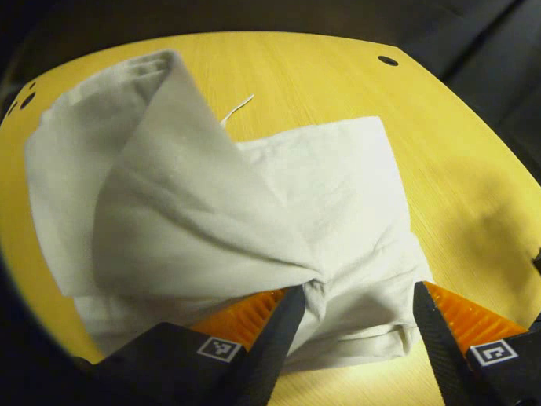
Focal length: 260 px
### What's the z-distance of point (445, 300) from the camera, in centimetres? Just the number.
9.9

### What's the z-distance of point (274, 341) from the camera, in centimetres? Just the number.
9.8

### What's the z-distance of point (225, 333) from the camera, in centimetres? Just the number.
9.5

### What's the z-distance of point (477, 23) from the camera, in centimetres? Just the number.
38.0

### What's the z-distance of point (398, 35) from the camera, in centimetres? Just the number.
46.6

### What's the z-distance of point (458, 322) from the camera, in centimetres? Just the number.
7.7

### Give me the range from the camera to point (467, 88). Answer in centimetres. Just the number.
58.6

